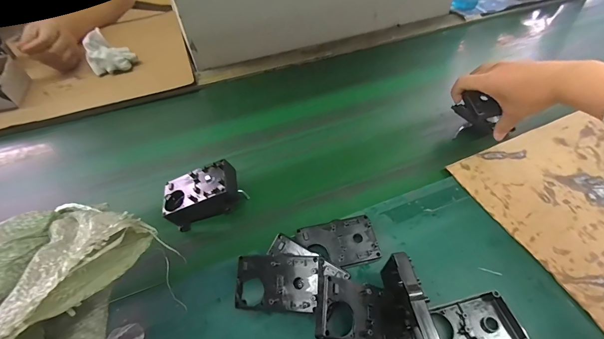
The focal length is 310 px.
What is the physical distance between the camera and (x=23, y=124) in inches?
24.60

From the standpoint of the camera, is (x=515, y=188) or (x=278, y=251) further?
(x=515, y=188)

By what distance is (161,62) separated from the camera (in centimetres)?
71.4

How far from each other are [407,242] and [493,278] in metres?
0.109

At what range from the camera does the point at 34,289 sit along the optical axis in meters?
0.183

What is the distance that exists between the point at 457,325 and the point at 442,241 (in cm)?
10.9

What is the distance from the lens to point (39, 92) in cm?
67.4

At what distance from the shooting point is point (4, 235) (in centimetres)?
24.1

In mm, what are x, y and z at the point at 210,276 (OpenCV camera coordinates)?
(-116, 137, 389)

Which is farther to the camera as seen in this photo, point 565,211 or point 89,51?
point 89,51

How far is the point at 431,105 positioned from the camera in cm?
60.3

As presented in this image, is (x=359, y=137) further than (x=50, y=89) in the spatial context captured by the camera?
No

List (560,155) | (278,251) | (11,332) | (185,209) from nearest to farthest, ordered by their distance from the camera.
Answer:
1. (11,332)
2. (278,251)
3. (185,209)
4. (560,155)

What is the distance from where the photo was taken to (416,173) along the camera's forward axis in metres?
0.513

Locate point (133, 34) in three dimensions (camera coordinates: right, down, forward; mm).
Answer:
(-422, -338, 767)

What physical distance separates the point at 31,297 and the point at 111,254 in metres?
0.053

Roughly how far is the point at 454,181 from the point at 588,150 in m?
0.241

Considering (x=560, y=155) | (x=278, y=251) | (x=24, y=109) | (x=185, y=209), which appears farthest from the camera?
(x=24, y=109)

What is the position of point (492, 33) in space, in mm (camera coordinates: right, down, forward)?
(518, -371, 833)

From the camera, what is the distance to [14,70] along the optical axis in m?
0.663

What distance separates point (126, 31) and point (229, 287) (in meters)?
0.728

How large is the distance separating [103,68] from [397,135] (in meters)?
0.659

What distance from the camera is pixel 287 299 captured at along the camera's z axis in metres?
0.338
